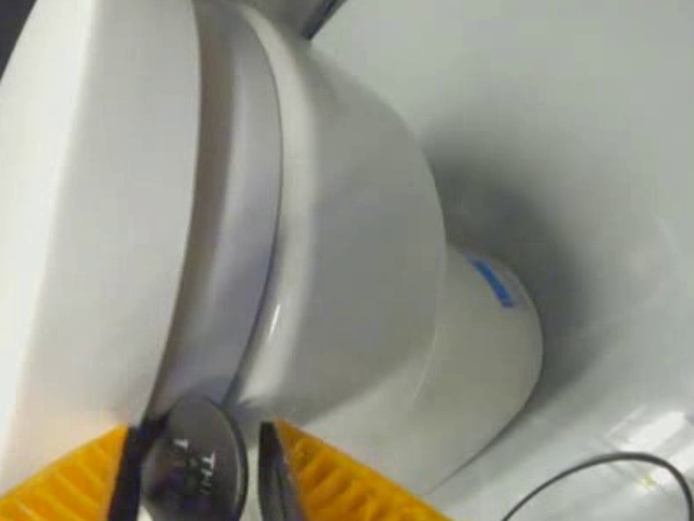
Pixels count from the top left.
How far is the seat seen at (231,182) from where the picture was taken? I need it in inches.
6.3 in.

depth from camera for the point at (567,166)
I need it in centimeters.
57.7 cm.

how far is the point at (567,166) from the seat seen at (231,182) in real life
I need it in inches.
20.1 in.

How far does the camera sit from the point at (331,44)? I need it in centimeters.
95.4 cm.

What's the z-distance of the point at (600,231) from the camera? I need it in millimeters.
532 mm.

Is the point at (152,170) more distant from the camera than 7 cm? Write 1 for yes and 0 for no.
1

